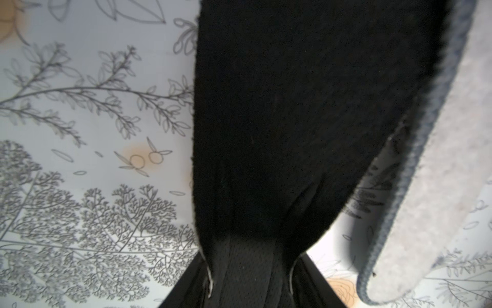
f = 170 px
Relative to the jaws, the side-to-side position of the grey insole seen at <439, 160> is 0.078 meters right.
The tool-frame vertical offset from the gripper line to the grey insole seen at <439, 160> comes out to 0.054 meters up.
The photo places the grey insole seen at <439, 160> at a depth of 0.070 meters.
